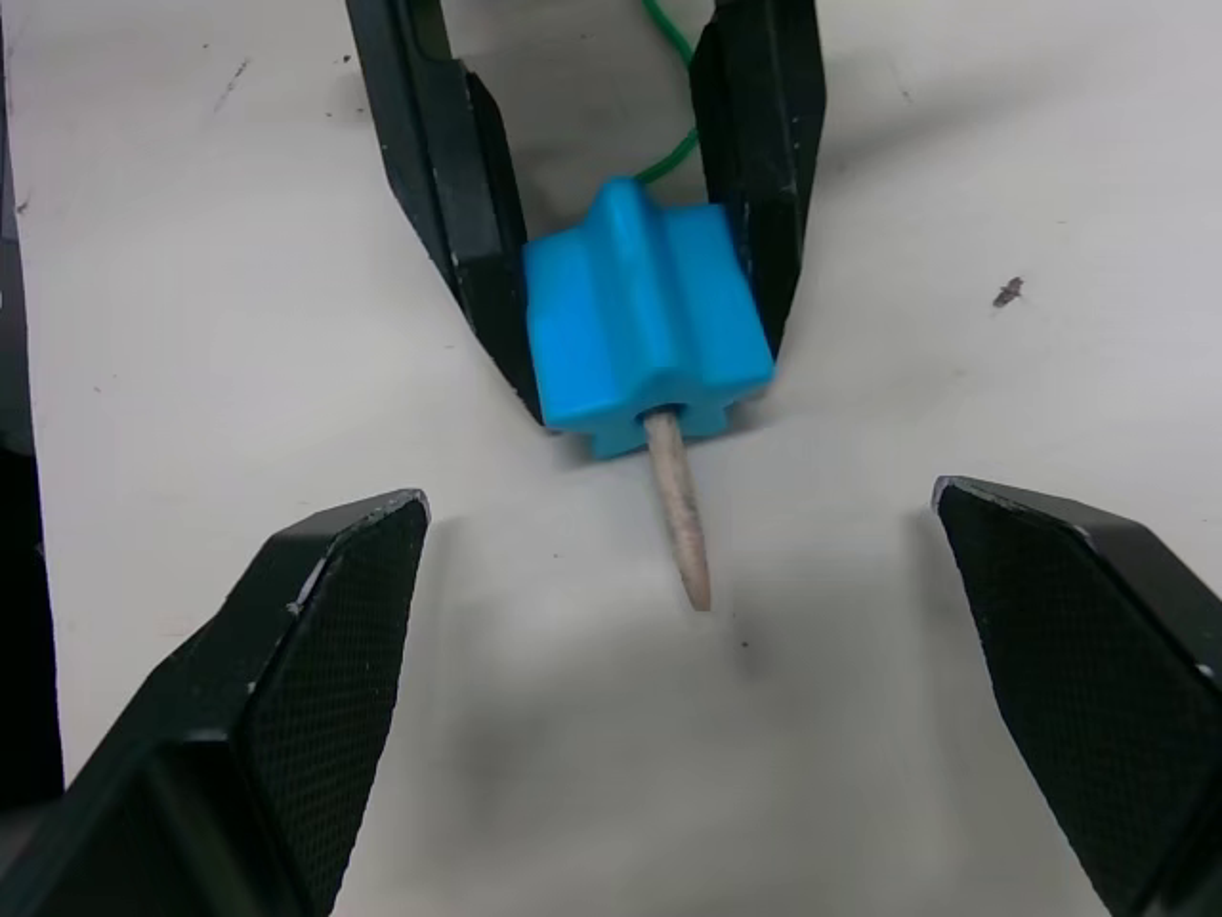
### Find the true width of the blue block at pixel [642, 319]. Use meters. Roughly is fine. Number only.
0.03

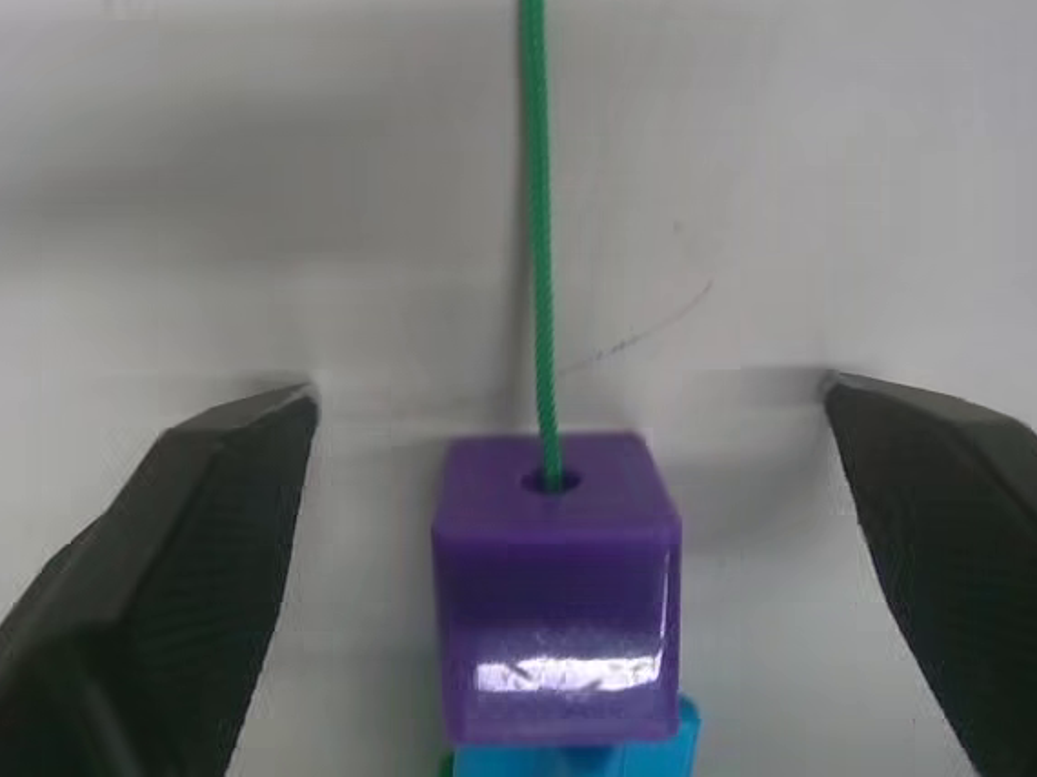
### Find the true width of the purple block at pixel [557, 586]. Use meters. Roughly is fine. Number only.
0.03

